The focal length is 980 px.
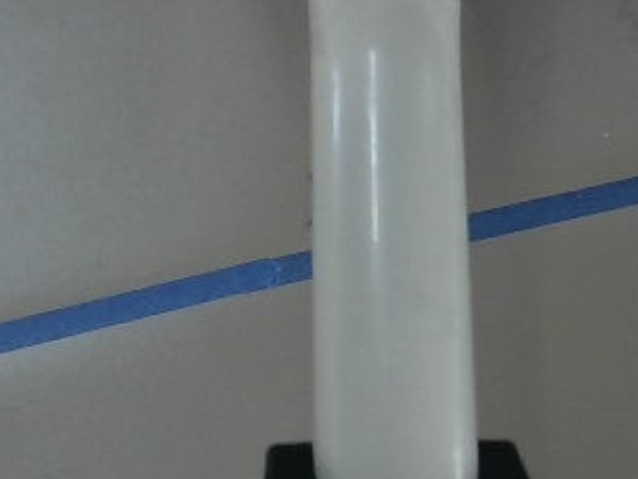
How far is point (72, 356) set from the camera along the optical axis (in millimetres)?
280

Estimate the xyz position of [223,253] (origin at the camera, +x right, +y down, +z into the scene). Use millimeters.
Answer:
(-27, 4, 278)

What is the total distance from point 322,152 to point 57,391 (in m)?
0.17

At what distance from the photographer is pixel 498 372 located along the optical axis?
0.32 meters

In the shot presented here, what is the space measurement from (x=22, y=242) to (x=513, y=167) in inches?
5.56

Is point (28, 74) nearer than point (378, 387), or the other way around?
point (378, 387)

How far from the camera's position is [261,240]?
0.916ft

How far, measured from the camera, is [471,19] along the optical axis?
26.7 cm

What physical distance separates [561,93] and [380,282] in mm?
160

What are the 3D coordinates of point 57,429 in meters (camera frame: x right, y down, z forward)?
(-0.076, 0.055, 0.288)

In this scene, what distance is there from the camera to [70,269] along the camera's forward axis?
26.9 cm

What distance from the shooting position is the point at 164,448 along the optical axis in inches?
11.79

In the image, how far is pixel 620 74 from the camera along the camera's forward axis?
0.934ft

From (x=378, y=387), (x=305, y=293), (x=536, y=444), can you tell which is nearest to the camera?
(x=378, y=387)

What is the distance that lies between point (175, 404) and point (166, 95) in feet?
0.31

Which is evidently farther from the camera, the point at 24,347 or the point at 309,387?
the point at 309,387

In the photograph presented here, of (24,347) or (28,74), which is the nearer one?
(28,74)

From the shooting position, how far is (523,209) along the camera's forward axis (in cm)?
29.5

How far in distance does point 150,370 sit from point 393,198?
6.40 inches

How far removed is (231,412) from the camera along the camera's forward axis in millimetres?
300

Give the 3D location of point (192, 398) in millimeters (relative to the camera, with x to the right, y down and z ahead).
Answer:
(-38, 47, 295)

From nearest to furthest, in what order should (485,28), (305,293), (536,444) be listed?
(485,28) → (305,293) → (536,444)

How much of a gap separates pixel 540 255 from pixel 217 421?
111 millimetres
